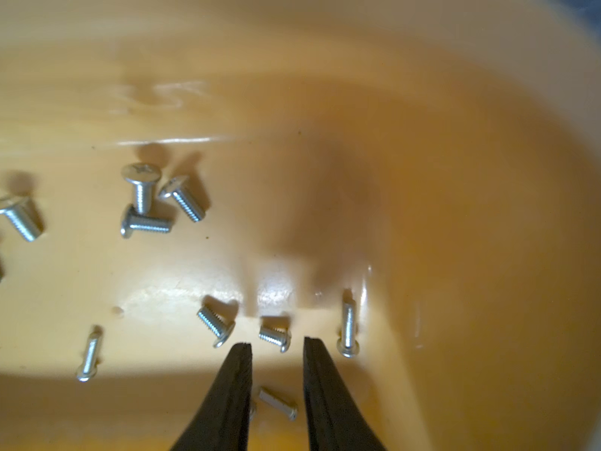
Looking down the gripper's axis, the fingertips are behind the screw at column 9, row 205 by eighteen millimetres.
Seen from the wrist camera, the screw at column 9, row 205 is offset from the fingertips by ninety-six millimetres to the left.
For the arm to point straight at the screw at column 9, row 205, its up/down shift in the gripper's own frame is fifty-two millimetres up.
